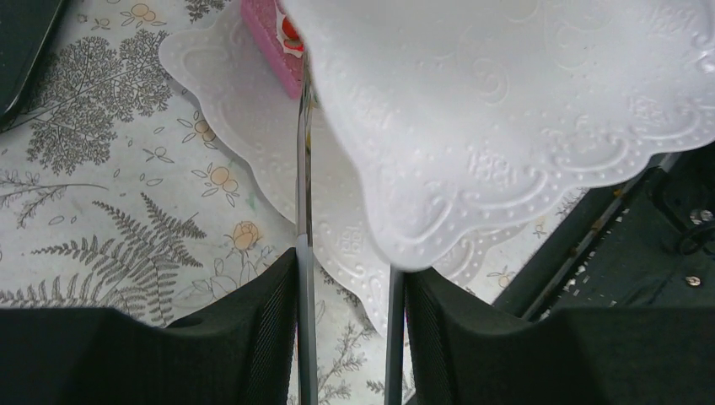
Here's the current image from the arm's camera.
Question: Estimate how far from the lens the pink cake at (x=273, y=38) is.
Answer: 23.8 centimetres

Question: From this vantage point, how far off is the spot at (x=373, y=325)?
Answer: 24.4 centimetres

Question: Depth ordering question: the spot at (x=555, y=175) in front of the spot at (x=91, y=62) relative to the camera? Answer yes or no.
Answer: yes

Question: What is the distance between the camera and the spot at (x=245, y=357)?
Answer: 7.0 centimetres

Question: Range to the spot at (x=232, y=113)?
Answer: 24.8 centimetres

